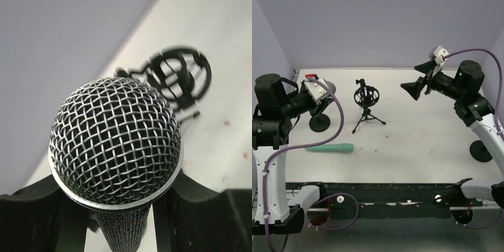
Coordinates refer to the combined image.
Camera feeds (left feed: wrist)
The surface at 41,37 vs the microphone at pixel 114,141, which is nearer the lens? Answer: microphone at pixel 114,141
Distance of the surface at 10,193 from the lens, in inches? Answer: 28.6
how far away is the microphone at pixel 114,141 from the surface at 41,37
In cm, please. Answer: 62.6
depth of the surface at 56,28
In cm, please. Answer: 61.0
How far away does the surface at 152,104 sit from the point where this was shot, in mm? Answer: 80
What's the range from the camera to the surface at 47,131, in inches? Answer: 28.9
